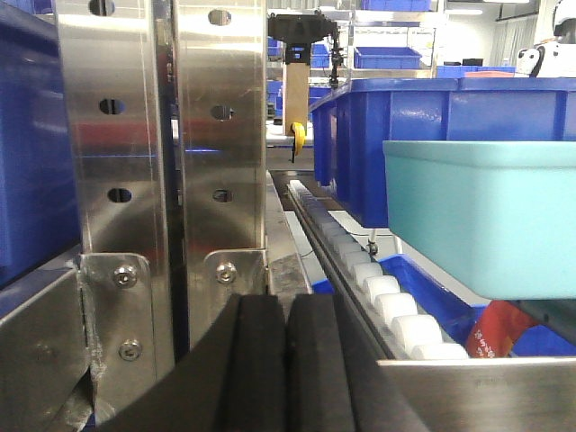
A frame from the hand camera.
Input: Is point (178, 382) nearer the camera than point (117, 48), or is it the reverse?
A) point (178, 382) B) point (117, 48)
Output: A
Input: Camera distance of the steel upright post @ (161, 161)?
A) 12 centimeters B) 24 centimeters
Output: B
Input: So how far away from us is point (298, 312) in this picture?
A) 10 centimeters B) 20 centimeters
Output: A
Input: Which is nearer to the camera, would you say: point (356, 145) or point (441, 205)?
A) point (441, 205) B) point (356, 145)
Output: A
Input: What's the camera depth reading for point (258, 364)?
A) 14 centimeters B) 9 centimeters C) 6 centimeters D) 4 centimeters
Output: B
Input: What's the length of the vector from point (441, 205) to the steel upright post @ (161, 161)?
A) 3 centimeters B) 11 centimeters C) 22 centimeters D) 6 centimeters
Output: C
